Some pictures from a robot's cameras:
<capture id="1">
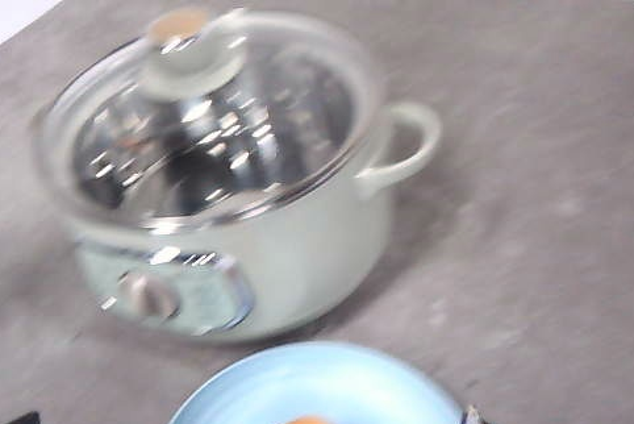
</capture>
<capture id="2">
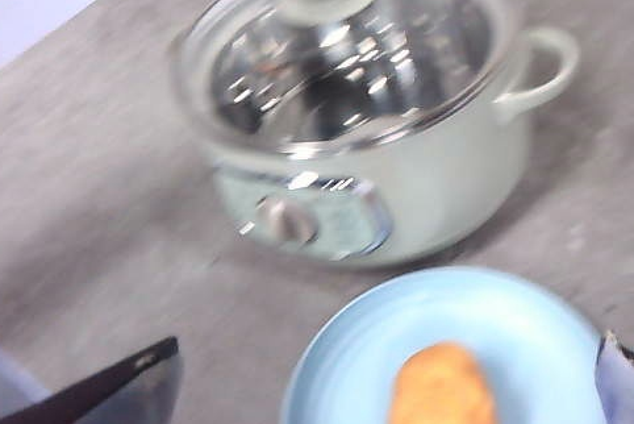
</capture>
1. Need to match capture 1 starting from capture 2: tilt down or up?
Up.
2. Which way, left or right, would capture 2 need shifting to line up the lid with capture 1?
Left.
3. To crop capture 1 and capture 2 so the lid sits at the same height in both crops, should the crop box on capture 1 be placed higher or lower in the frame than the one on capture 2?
Lower.
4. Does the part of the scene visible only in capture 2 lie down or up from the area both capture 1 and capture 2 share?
Down.
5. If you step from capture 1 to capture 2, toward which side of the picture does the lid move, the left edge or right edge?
Right edge.
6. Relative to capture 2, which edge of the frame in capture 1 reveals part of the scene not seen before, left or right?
Right.
